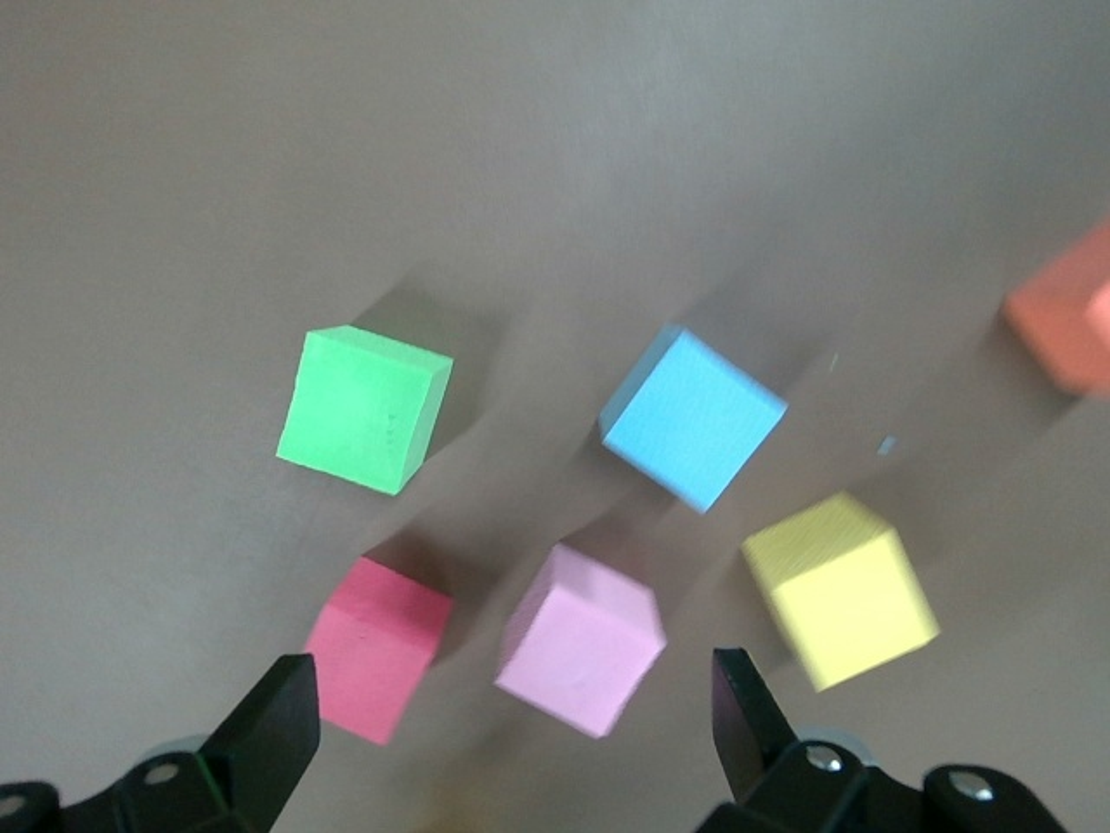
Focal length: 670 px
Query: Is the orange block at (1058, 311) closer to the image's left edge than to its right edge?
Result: no
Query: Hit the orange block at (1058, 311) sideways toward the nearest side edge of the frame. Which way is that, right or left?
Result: right
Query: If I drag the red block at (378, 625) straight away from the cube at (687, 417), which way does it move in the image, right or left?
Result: left
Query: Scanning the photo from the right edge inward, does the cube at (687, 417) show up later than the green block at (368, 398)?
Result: no
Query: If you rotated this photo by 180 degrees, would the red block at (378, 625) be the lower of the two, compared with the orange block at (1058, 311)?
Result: no
